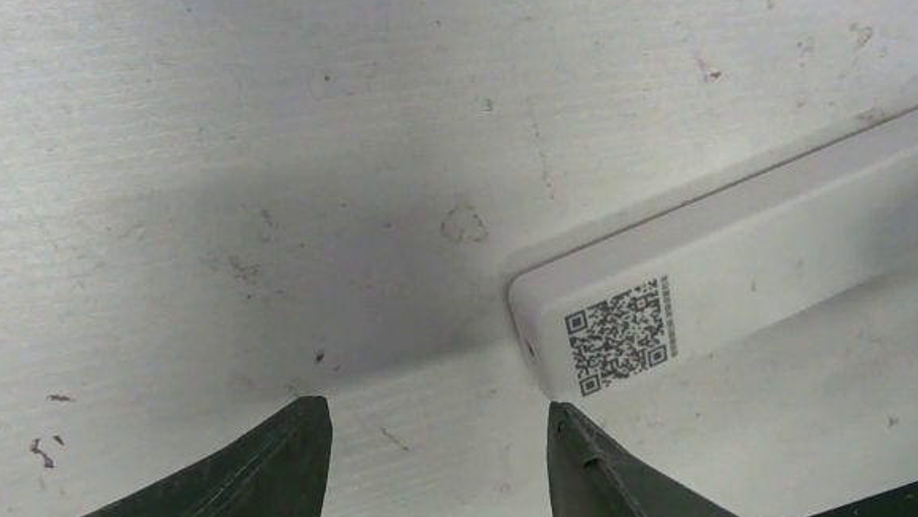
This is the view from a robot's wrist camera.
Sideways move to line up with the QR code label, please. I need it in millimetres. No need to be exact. right 45
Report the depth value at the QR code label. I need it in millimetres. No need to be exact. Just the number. 172
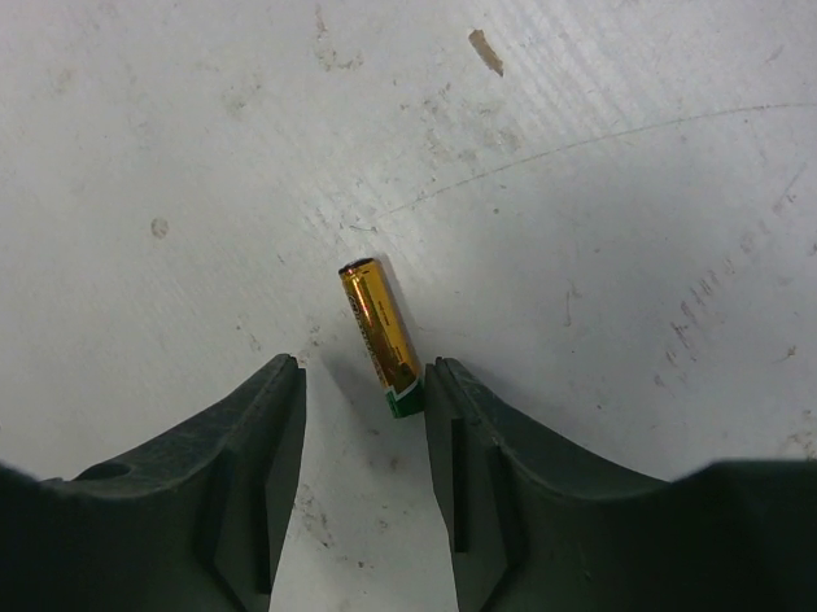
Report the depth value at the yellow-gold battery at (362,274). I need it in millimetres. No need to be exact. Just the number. 150
